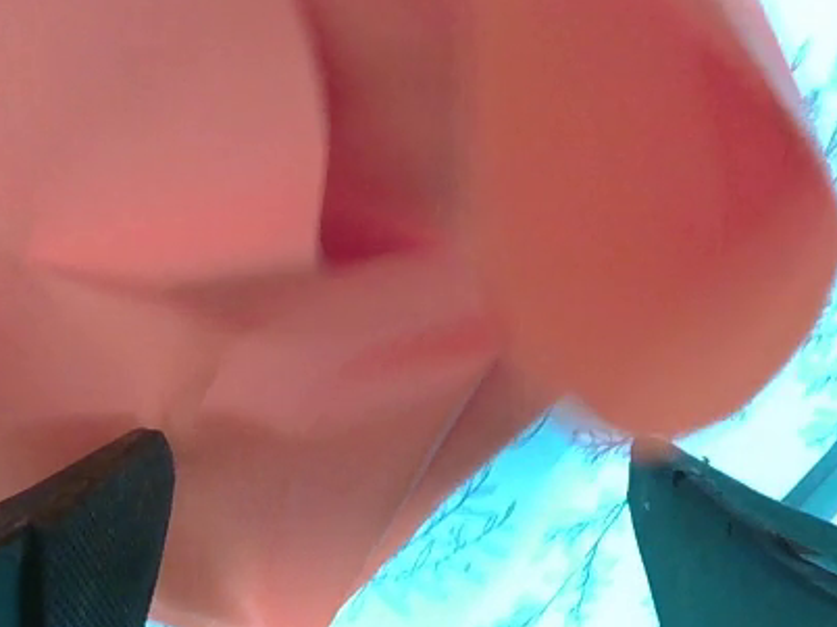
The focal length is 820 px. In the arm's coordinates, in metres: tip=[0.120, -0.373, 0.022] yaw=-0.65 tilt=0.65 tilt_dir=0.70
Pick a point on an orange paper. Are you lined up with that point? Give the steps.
Orange paper: at (302, 159)
Spot straight below the gripper: (391, 437)
Gap right in the picture ≈ -0.015 m
Gap up in the picture ≈ 0.053 m
Picture right, in the arm's axes = (cos(yaw), sin(yaw)) = (cos(-0.65), sin(-0.65)) = (0.796, -0.605)
Picture up, in the arm's axes = (-sin(yaw), cos(yaw)) = (0.605, 0.796)
Move = gap right * picture right + gap up * picture up = -0.015 * (0.796, -0.605) + 0.053 * (0.605, 0.796) = (0.020, 0.051) m
Target = tip + move = (0.120, -0.373) + (0.020, 0.051) = (0.140, -0.322) m
Distance to move = sqrt(0.020^2 + 0.051^2) = 0.055 m
Lined up (within 0.02 m)? 0.055 >= 0.02, so no
